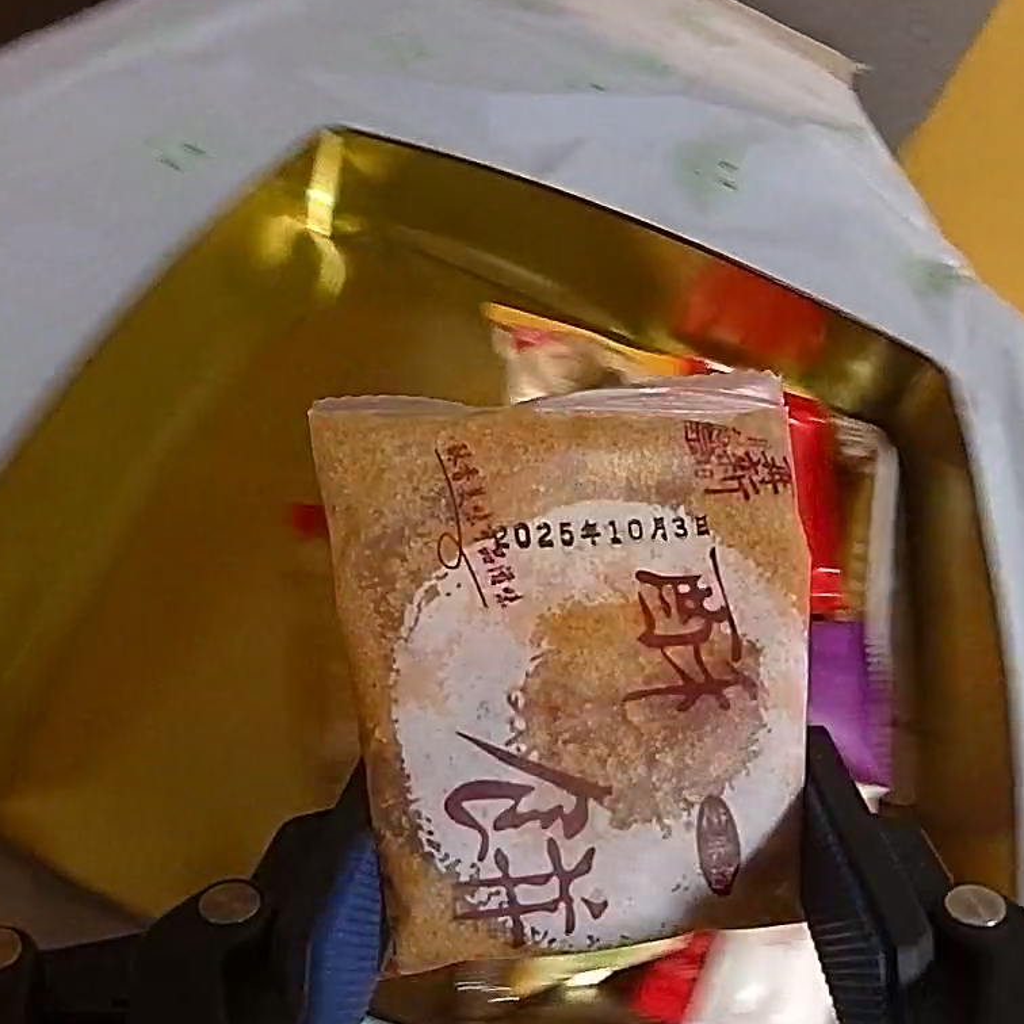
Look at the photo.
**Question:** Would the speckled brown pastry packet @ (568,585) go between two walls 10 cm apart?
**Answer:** Yes.

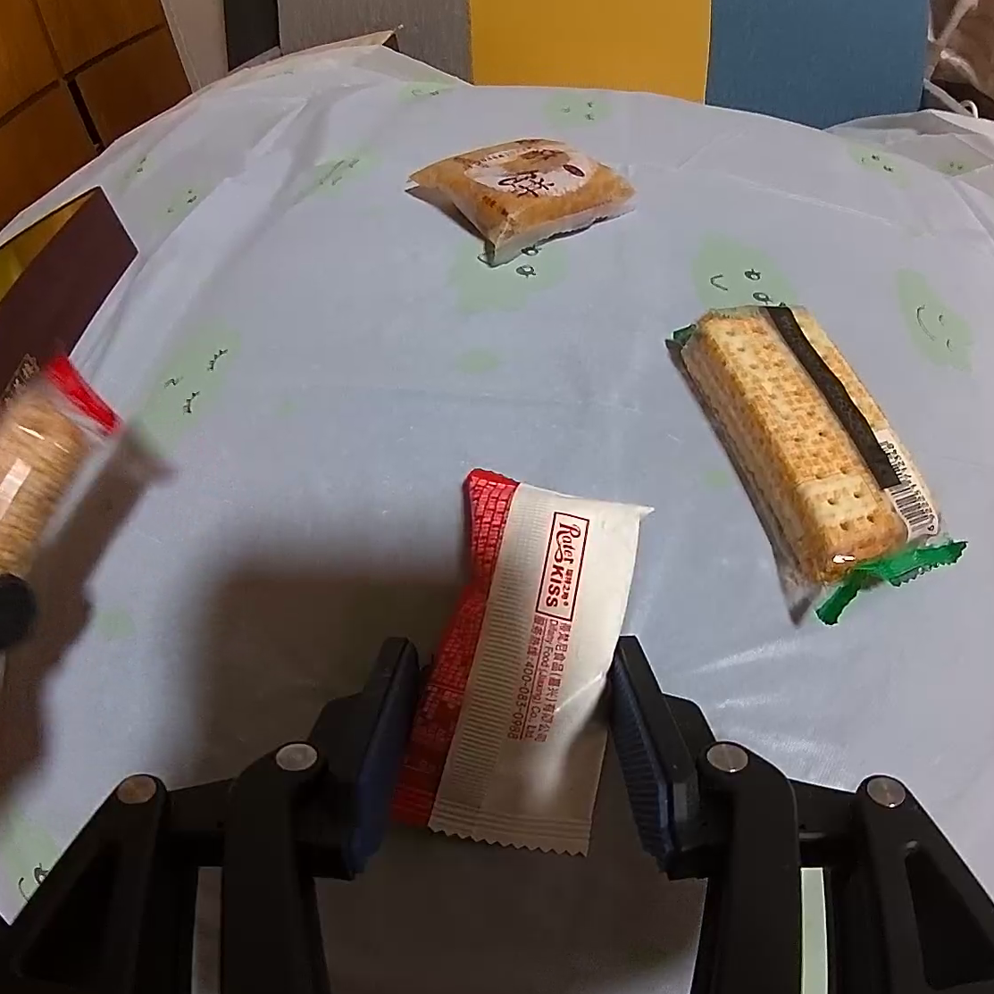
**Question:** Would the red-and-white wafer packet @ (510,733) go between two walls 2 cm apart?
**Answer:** No.

